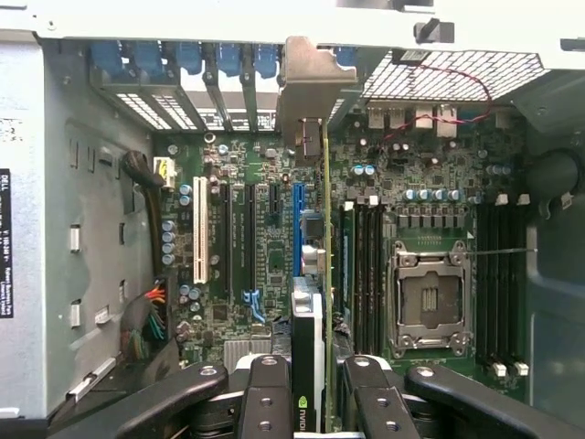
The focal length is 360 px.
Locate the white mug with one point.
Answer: Not visible.
depth from camera for the surface at column 184, row 246
Answer: 30.2 centimeters.
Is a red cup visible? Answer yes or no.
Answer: No.
Where in the image do you see the motherboard, and how far from the camera (in cm)?
Answer: column 271, row 238, 30.7 centimeters
checking depth order, the surface at column 79, row 140 or the surface at column 354, row 236 nearer the camera?
Answer: The surface at column 79, row 140.
